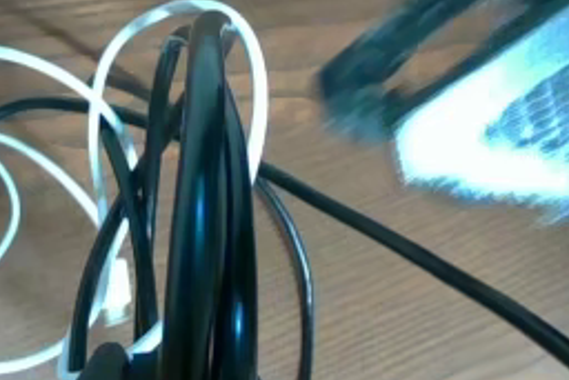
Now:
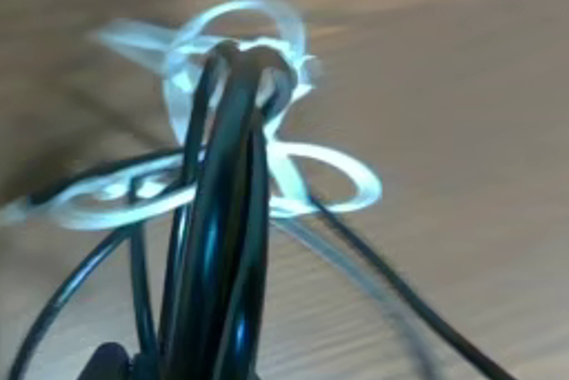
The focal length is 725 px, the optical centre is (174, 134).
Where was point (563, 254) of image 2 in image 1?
[390, 355]
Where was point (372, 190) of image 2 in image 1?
hidden
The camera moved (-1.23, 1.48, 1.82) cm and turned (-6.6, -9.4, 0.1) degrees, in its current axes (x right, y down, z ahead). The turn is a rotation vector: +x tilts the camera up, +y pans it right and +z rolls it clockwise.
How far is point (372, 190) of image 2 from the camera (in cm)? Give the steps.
Match in image 1: hidden, so can't triangulate
Depth by eye ≈ 32.0 cm
